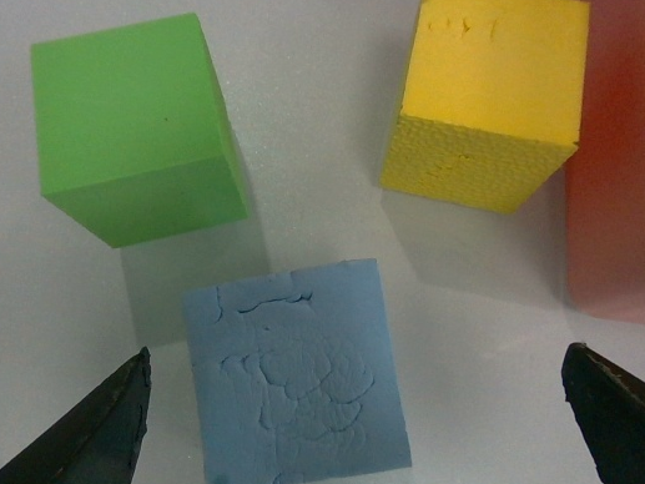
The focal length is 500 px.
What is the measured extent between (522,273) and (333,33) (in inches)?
5.91

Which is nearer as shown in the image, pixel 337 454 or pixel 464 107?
pixel 337 454

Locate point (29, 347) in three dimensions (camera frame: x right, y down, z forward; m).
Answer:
(-0.127, 0.046, 0.206)

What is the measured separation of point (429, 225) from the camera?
22.6 centimetres

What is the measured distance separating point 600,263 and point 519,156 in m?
0.051

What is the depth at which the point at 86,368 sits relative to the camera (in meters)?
0.204

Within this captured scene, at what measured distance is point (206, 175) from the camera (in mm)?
175

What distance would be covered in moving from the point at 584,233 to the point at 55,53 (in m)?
0.210

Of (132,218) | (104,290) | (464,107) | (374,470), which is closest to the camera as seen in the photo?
(374,470)

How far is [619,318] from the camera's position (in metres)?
0.205

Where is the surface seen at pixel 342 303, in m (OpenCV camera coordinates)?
(0.006, 0.018, 0.146)

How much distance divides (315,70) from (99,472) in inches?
8.44

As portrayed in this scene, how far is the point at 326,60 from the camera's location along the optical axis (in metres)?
0.251

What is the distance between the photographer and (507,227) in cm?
22.6

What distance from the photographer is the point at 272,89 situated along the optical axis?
0.246m

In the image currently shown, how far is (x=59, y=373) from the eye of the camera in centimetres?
20.3

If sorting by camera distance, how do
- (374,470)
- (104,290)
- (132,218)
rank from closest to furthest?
(374,470)
(132,218)
(104,290)

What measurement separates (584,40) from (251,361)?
6.16 inches

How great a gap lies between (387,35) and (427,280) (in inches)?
5.02

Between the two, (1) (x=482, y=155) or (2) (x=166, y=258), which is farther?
(2) (x=166, y=258)

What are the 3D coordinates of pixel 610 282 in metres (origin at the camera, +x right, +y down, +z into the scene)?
(0.102, 0.014, 0.180)

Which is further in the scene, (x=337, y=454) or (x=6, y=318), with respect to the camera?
(x=6, y=318)

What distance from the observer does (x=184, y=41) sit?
17.6 cm
